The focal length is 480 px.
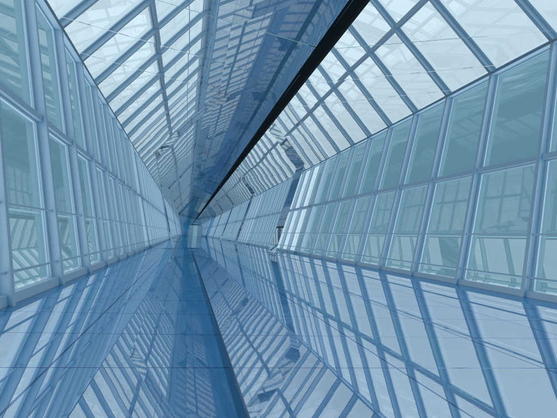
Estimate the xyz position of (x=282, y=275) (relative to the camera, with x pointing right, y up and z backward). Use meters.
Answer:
(0.08, -1.24, -10.30)

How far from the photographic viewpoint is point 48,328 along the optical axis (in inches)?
160

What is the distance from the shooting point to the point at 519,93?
4265 cm

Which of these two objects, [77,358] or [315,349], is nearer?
[77,358]

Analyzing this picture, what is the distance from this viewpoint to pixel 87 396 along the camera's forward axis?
2.55 m

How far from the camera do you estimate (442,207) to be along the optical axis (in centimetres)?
3582

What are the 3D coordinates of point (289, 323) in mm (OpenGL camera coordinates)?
(95, -968, -4769)

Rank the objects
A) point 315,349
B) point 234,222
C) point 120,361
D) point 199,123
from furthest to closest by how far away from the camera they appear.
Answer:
1. point 234,222
2. point 199,123
3. point 315,349
4. point 120,361

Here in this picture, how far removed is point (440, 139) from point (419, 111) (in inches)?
80.5

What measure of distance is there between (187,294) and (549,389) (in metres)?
4.41

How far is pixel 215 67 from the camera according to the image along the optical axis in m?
9.14

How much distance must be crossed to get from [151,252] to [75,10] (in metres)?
12.0

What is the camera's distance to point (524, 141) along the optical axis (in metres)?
41.5

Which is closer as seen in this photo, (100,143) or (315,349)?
(315,349)

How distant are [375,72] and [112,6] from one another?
5043 mm

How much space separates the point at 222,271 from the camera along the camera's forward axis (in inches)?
419

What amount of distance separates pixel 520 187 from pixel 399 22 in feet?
126

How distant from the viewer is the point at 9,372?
113 inches

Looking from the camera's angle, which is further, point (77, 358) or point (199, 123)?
point (199, 123)

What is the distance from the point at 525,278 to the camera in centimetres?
820

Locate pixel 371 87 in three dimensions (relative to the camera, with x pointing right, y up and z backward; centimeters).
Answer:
(205, 259, -1020)

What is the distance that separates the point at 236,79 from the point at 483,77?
5.90 metres

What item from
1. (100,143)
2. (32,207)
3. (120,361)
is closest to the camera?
(120,361)
